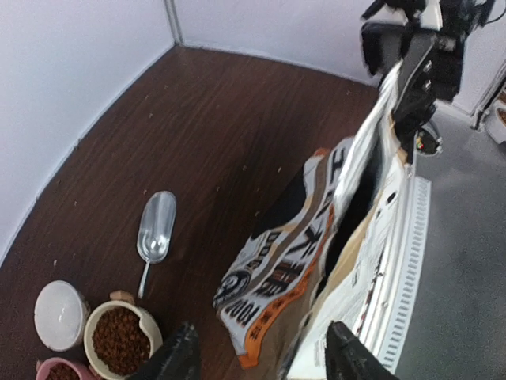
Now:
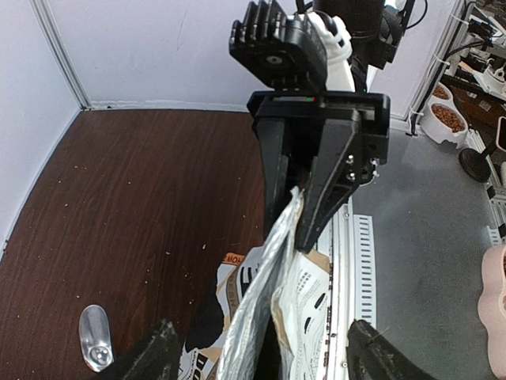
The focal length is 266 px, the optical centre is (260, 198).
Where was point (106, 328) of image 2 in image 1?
[171, 215]
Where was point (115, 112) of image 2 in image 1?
[208, 52]
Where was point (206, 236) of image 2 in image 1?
[283, 160]
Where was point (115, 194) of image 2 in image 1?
[201, 113]
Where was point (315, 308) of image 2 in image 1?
[387, 203]
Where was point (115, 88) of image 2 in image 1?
[212, 31]
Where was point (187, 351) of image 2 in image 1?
[254, 238]
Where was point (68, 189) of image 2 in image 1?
[154, 103]
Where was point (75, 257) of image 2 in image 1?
[151, 158]
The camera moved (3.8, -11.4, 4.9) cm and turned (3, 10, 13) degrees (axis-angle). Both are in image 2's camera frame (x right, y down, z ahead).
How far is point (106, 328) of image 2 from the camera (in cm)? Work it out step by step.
Match in image 1: (171, 215)
Lens distortion: too large to triangulate
Depth by eye ≈ 33.4 cm
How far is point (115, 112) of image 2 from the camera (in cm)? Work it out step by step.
Match in image 1: (208, 52)
Lens distortion: too large to triangulate
Depth by eye ≈ 66.9 cm
